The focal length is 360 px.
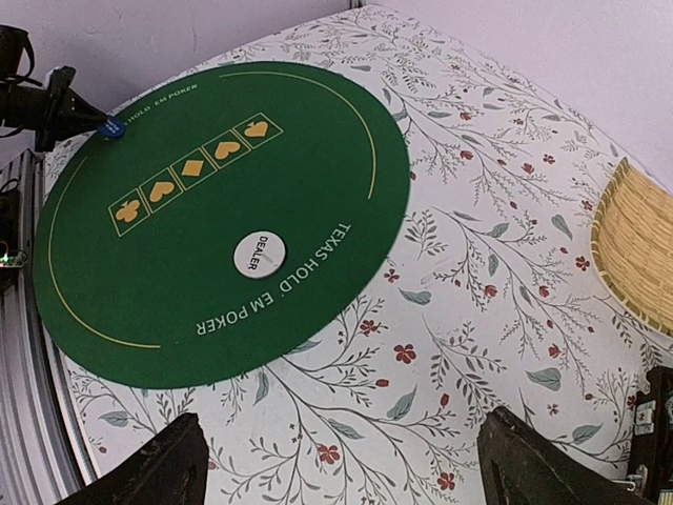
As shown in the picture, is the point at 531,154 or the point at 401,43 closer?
the point at 531,154

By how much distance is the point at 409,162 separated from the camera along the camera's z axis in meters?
0.371

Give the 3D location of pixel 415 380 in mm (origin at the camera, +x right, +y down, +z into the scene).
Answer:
(59, 98, 255)

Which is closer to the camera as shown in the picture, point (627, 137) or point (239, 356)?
point (239, 356)

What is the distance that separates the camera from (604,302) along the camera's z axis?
0.272m

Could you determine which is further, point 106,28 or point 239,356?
point 106,28

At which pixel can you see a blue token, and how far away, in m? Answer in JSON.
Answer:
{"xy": [113, 127], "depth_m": 0.426}

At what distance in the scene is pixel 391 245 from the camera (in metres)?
0.317

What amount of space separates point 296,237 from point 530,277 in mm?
218

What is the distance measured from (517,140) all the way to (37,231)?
2.050ft

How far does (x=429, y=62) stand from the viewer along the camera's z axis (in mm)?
483

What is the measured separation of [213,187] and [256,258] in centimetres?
10.9

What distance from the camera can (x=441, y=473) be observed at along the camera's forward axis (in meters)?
0.216

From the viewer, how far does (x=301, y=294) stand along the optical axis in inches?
11.66

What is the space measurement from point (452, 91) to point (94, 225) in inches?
19.20

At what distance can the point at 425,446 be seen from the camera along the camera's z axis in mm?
228

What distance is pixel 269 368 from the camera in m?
0.266

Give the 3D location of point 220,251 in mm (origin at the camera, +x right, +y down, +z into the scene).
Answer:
(-110, 1, 321)
